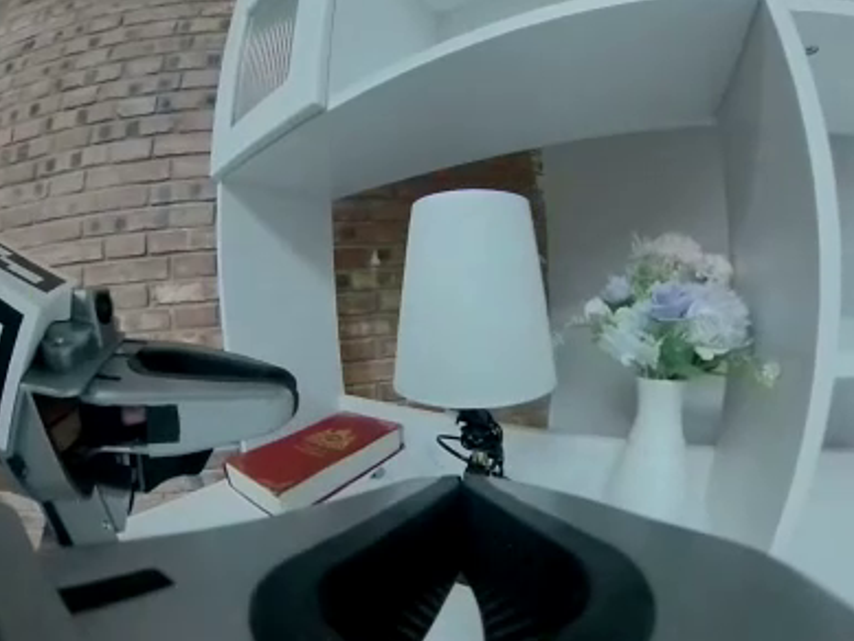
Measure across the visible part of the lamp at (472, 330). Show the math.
Real size: about 12.4 cm
Opposite edges: (401, 324), (550, 338)
Apparent size = sqrt((550 - 401)^2 + (338 - 324)^2) = 150 px
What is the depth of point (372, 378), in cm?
80.1
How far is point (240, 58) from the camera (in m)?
0.385
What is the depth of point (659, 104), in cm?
30.1
